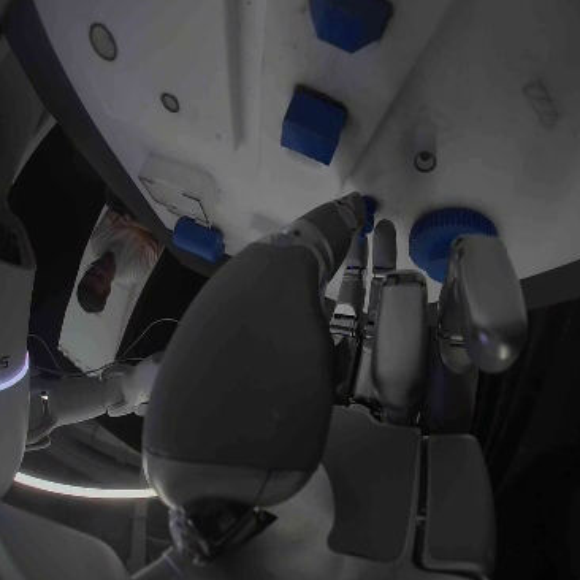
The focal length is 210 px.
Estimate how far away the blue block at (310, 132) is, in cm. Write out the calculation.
True span ≈ 2.1 cm
Edge pixels: (302, 153), (324, 97)
Span in pixels = √((324 - 302)² + (153 - 97)²) = 60 px
Distance from the camera = focal length × true span / span in pixels = 210 × 2.1 / 60 = 7.3 cm
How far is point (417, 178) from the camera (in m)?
0.10
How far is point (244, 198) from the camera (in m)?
0.17
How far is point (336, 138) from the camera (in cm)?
7.1
